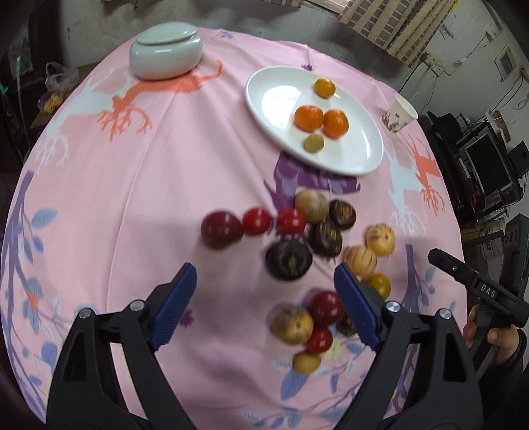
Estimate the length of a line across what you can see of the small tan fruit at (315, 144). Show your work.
True span ≈ 2.8 cm
Edges: (304, 140), (323, 147)
Apparent span = sqrt((323 - 304)^2 + (147 - 140)^2) = 20 px
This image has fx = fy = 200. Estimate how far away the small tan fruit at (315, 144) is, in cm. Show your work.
Depth = focal length * true span / apparent span = 200 * 2.8 / 20 = 28.0 cm
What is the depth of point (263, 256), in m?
0.21
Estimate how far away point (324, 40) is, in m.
0.70
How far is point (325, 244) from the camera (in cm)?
21.1
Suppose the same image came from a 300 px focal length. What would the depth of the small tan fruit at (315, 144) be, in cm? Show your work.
Depth = focal length * true span / apparent span = 300 * 2.8 / 20 = 42.0 cm
